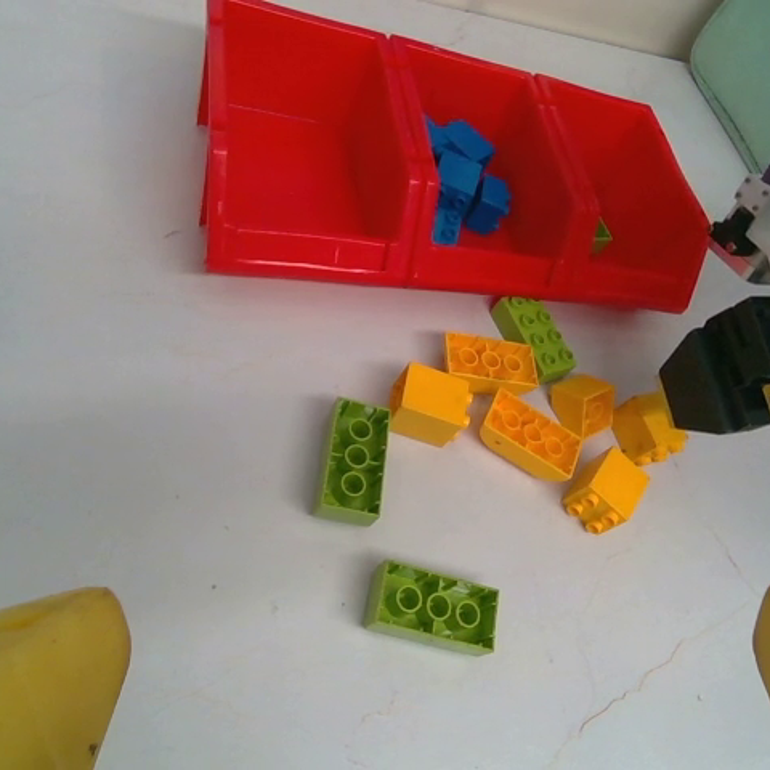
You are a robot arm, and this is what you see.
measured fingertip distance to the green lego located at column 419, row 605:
22.6 cm
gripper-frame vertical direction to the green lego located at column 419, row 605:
down
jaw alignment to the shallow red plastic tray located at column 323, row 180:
left 8.0 cm and up 0.8 cm
